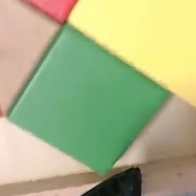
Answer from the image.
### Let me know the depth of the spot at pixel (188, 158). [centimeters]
12.1

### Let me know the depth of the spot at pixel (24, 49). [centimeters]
11.3

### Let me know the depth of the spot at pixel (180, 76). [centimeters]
10.7

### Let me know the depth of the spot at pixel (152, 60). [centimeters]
10.7

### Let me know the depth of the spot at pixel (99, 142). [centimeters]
12.0

